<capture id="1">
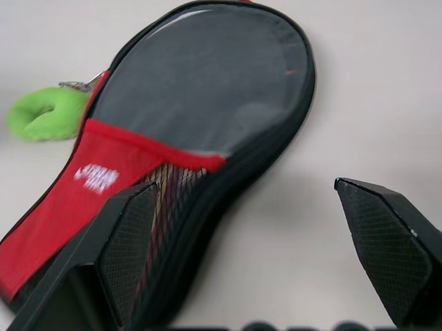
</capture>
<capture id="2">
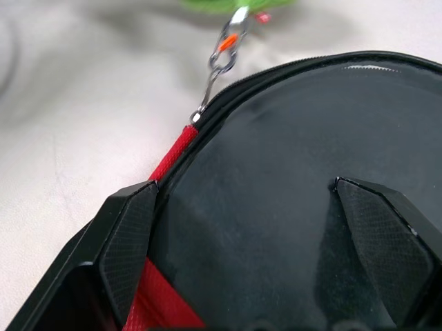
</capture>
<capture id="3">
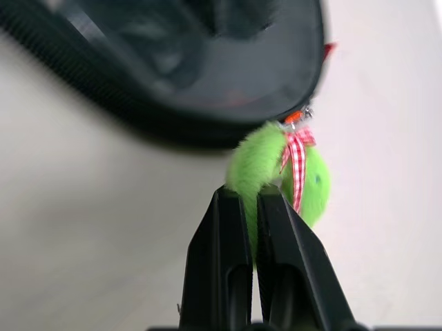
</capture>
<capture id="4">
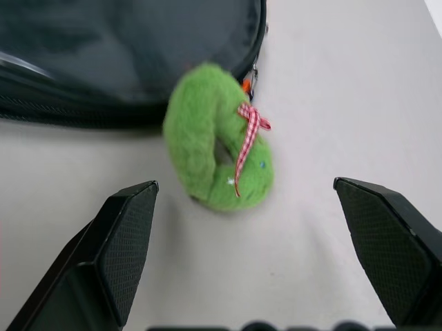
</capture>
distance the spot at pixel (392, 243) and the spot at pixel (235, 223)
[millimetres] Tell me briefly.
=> Looks like 92 mm.
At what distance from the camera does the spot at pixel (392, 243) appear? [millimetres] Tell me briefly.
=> 70 mm or so.
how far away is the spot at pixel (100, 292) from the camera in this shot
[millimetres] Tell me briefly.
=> It's 62 mm away.
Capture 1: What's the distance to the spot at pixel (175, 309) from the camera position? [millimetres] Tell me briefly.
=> It's roughly 161 mm from the lens.
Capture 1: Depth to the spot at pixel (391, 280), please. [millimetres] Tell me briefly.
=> 72 mm, roughly.
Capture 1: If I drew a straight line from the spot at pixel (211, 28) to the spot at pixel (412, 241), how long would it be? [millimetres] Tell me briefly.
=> They're about 247 mm apart.
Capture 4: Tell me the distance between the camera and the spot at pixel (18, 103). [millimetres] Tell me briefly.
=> It's 116 mm away.
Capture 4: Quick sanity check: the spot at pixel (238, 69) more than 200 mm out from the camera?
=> no
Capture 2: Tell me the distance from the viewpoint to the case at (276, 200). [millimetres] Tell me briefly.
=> That's 103 mm.
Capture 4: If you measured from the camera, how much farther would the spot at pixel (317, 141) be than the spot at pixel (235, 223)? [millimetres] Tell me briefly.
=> I'd say 53 mm.
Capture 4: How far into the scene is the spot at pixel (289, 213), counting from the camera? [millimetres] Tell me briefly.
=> Estimated at 171 mm.
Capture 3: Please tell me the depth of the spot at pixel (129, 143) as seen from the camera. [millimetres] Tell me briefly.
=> Depth: 125 mm.
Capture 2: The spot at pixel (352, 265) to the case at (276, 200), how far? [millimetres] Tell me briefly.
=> My estimate is 34 mm.
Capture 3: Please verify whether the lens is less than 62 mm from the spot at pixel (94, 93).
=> no
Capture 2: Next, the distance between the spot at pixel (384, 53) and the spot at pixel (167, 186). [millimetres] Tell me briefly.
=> Around 118 mm.
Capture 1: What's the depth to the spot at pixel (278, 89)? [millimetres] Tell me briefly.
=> Estimated at 208 mm.
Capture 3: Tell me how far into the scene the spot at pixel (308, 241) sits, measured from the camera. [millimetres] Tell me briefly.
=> 68 mm from the camera.
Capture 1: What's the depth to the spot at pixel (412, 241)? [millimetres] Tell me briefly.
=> I'd estimate 64 mm.
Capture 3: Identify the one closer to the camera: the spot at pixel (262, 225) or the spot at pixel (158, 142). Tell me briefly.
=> The spot at pixel (262, 225) is nearer the lens.
